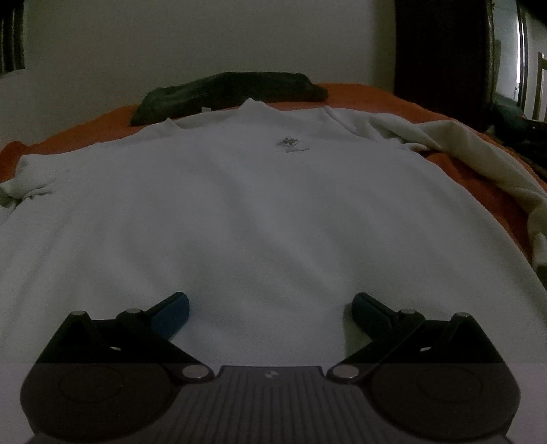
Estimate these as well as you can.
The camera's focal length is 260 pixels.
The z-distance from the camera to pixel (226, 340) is 11.9 centimetres.
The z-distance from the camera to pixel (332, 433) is 3.9 centimetres.
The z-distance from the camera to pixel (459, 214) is 18.2 centimetres.
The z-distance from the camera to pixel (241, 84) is 61.1 centimetres.
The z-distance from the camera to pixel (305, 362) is 11.0 centimetres.
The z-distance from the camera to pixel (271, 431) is 4.0 centimetres.
